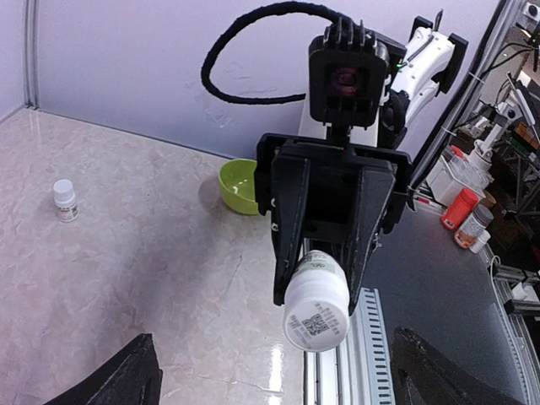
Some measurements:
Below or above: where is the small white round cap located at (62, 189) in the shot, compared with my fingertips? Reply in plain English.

The small white round cap located at (62, 189) appears above the fingertips in the shot.

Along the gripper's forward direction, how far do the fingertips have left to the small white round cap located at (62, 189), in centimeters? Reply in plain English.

About 25 cm, forward only.

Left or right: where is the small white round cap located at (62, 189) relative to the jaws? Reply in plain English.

Going by the photo, left.

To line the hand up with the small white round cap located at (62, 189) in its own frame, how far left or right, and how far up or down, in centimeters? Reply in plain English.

Move 28 cm to the left and 5 cm down.

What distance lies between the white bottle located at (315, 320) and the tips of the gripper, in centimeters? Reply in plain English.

Looks like 2 cm.

